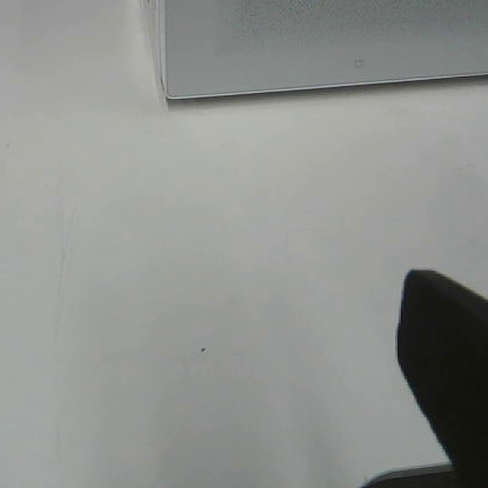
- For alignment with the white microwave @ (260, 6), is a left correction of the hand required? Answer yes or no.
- no
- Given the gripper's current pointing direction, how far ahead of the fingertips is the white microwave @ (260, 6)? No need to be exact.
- Approx. 38 cm.
